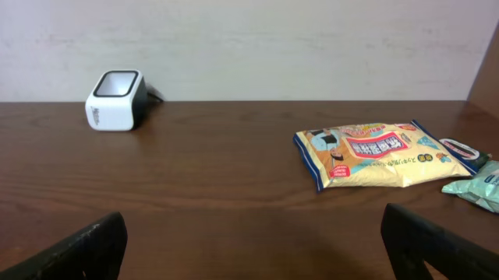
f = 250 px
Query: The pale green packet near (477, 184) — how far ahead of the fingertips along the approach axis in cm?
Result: Approx. 19.6 cm.
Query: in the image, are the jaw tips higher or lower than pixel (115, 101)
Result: Lower.
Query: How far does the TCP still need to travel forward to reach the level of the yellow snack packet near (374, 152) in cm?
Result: Approx. 25.7 cm.
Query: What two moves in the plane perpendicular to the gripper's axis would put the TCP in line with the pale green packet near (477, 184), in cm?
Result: 29.2 cm to the right, then 11.5 cm down.
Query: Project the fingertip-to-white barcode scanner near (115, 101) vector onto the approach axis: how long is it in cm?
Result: Approx. 37.0 cm.
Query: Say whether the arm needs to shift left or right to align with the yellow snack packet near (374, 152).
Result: Right.
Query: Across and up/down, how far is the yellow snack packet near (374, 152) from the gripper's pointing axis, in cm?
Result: 18.5 cm to the right, then 10.0 cm down.
